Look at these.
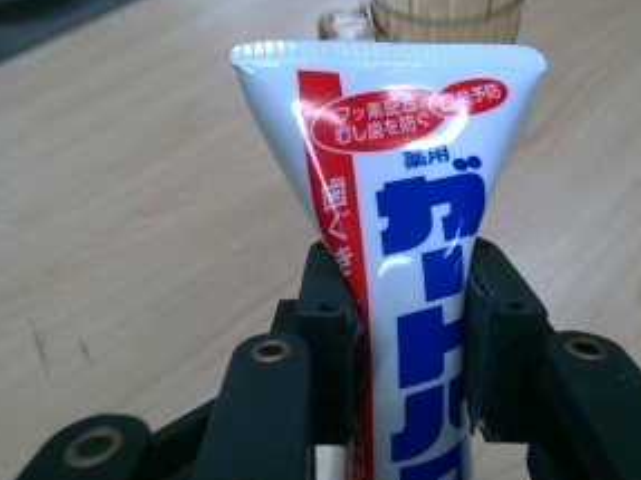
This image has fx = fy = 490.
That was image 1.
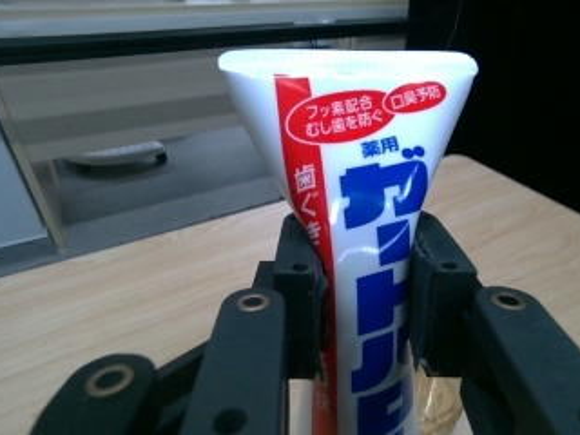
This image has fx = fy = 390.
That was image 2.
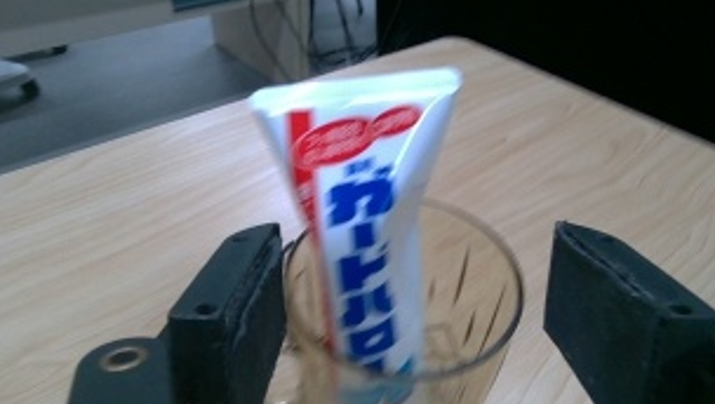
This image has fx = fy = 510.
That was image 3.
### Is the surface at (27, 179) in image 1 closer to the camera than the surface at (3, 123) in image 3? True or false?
true

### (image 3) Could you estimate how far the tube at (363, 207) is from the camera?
about 139 mm

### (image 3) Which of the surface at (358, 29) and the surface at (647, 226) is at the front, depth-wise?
the surface at (647, 226)

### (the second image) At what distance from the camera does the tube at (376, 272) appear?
about 84 mm

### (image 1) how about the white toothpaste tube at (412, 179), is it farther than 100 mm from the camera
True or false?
false

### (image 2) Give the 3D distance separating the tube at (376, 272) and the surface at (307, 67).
about 45 mm

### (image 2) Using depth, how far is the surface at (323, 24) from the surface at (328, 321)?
about 1252 mm

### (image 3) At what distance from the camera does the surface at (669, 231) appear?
about 337 mm

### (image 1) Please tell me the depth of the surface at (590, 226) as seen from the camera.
about 261 mm

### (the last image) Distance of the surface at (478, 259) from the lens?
about 182 mm

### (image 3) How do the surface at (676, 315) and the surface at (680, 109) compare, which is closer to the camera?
the surface at (676, 315)

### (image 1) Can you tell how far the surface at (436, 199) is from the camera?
about 81 mm

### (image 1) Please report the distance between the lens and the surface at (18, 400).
about 255 mm

